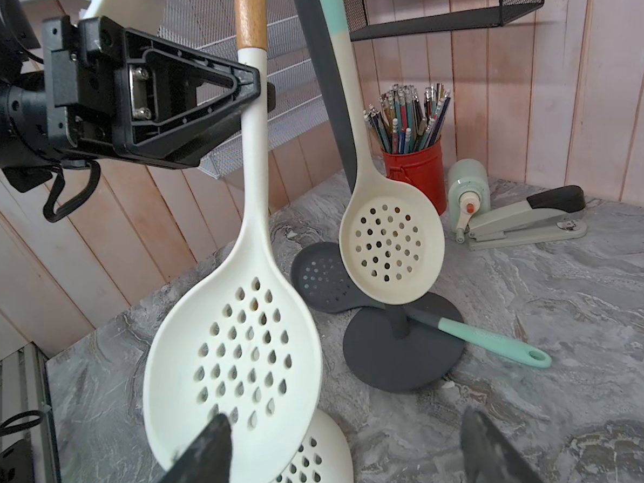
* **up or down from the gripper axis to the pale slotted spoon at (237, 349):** down
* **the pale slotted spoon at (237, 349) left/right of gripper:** left
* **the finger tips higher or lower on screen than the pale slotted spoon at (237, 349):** lower
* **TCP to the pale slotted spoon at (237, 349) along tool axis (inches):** 3.3
